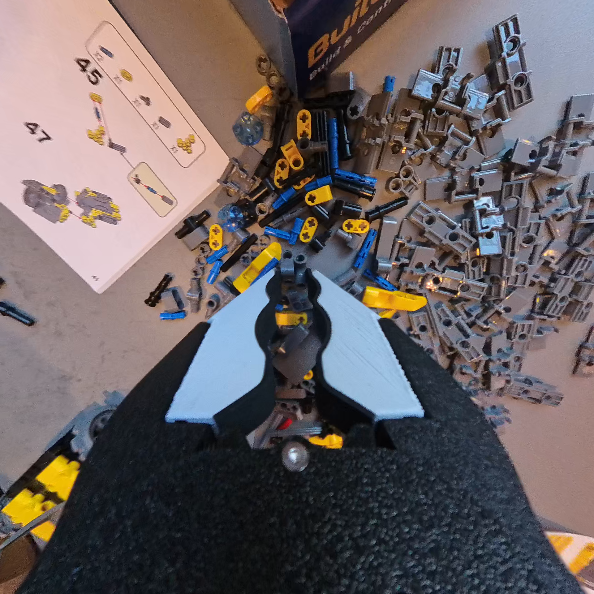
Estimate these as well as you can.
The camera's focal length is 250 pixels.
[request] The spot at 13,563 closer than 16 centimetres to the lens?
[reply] no
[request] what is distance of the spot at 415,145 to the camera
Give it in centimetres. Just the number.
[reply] 13.5
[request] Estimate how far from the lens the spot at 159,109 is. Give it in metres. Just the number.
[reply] 0.137
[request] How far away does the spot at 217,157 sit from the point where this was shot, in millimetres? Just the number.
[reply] 143
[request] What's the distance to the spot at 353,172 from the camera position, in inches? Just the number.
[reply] 5.6
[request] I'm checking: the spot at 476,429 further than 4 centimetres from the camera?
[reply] yes
